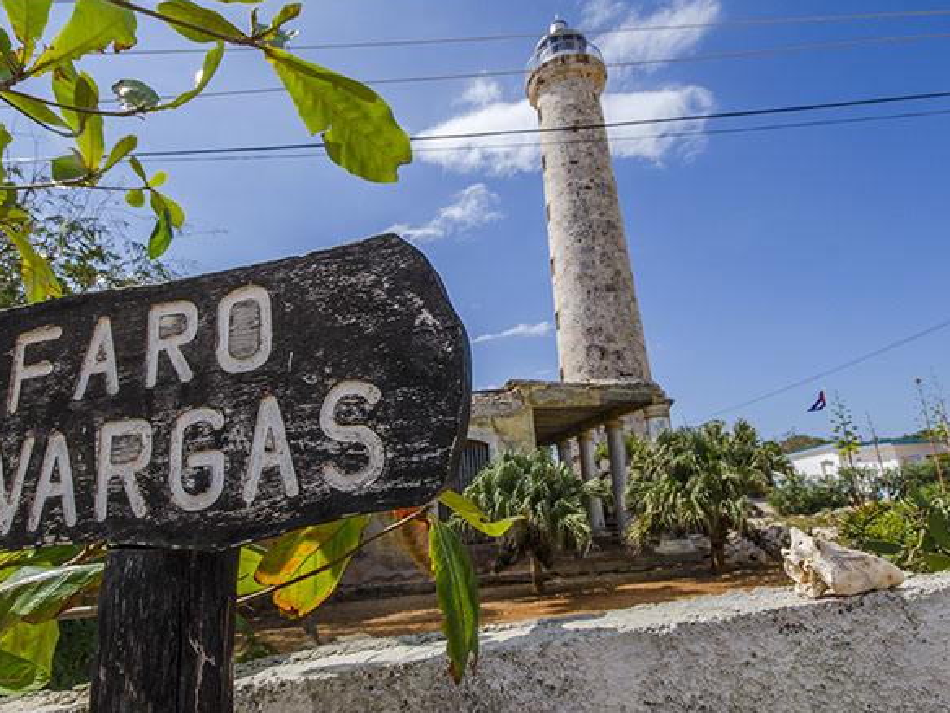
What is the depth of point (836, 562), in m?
1.264
